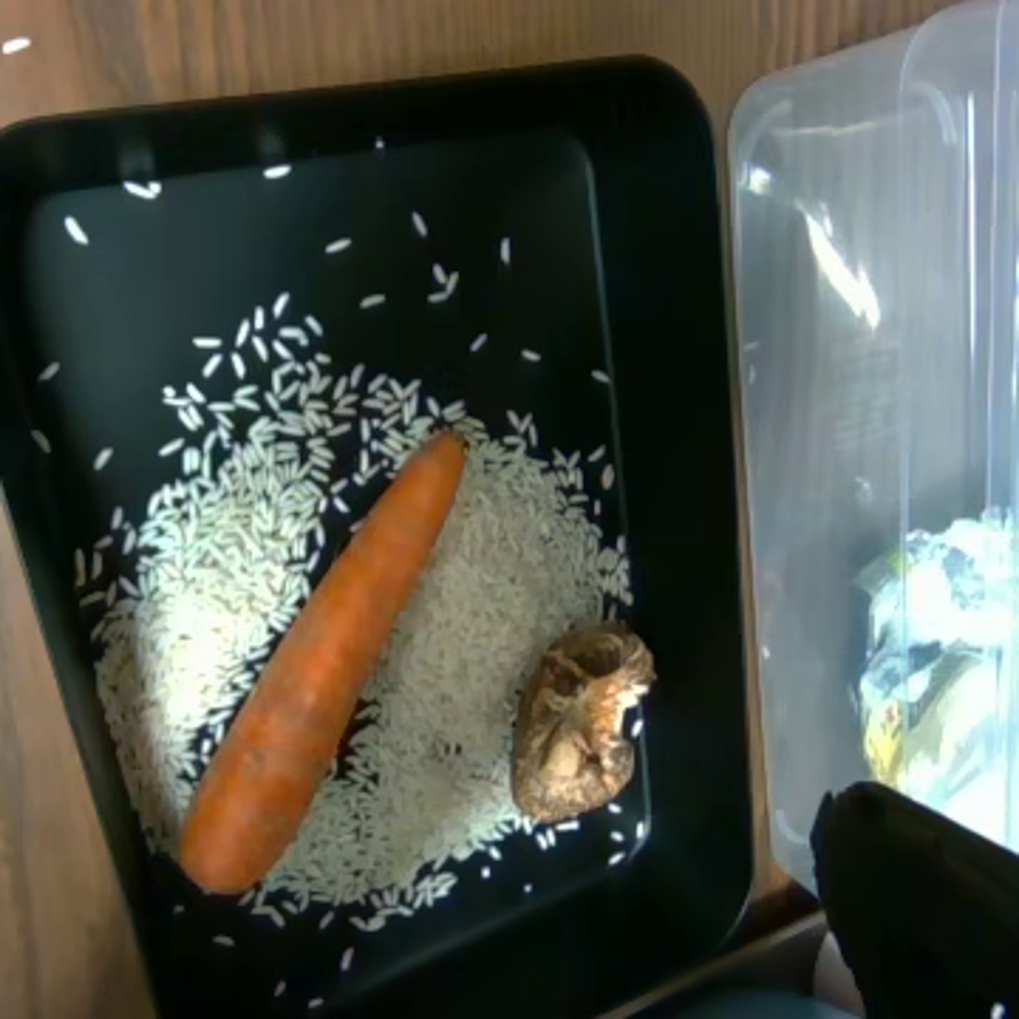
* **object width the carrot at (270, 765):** 2 cm.
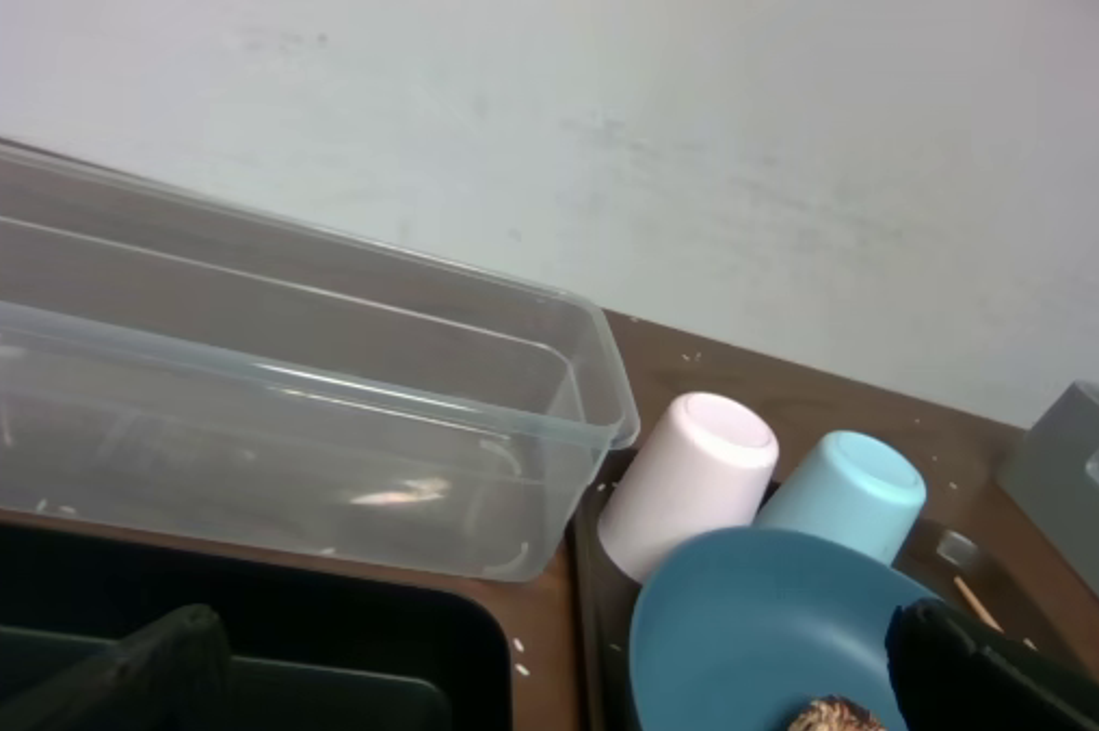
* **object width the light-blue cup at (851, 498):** 6 cm.
